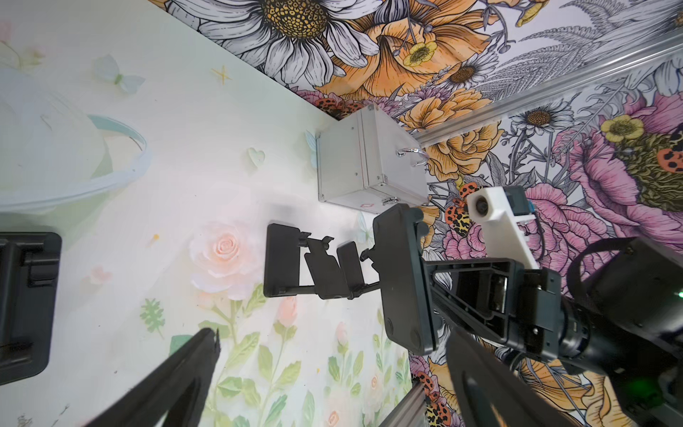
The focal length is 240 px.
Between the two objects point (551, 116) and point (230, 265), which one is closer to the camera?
point (230, 265)

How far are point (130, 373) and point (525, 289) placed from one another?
390 millimetres

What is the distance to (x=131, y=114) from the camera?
0.973 ft

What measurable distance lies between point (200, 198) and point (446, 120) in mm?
719

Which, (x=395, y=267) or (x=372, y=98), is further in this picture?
(x=372, y=98)

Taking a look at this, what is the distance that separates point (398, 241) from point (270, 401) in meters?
0.331

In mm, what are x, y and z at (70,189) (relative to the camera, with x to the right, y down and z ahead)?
(-270, -16, 244)

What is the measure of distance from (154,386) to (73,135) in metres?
0.320

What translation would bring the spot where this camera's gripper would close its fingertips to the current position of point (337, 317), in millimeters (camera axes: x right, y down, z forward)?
(6, 170, 414)

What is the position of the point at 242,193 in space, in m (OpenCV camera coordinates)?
(-0.150, -0.020, 0.392)

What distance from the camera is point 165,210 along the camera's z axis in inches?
11.97

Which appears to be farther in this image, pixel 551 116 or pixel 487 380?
pixel 551 116

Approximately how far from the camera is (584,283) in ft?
0.733

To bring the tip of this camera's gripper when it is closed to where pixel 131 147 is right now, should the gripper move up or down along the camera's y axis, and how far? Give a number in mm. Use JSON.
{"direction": "up", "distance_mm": 118}

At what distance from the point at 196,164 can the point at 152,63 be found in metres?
0.135

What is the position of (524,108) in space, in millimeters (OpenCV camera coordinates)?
(521, -252, 655)

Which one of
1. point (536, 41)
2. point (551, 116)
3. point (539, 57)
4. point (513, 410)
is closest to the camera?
point (513, 410)

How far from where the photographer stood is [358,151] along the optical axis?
47.9 centimetres

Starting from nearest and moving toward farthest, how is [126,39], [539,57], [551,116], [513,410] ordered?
[513,410] → [126,39] → [539,57] → [551,116]

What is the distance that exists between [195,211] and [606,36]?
0.839 metres

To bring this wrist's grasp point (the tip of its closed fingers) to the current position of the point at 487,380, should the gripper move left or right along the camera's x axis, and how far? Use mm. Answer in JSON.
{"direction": "right", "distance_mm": 49}

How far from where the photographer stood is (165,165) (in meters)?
0.314

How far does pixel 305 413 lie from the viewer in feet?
1.332

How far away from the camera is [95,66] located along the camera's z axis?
27.7cm

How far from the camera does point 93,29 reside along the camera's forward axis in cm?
28.2

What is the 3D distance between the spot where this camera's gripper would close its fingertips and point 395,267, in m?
0.132

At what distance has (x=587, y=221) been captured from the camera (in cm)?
56.5
